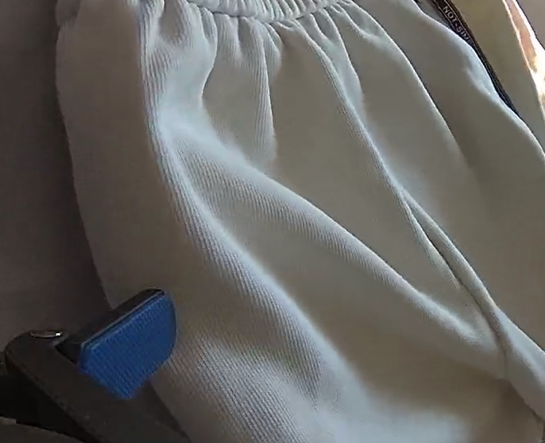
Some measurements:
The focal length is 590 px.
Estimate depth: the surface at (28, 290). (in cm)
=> roughly 17.2 cm
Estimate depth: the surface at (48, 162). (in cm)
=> roughly 18.3 cm
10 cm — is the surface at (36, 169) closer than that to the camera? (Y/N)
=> N
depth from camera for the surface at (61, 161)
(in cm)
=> roughly 18.7 cm
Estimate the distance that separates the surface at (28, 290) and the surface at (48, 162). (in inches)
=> roughly 1.6 in
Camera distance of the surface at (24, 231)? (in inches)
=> roughly 6.8 in
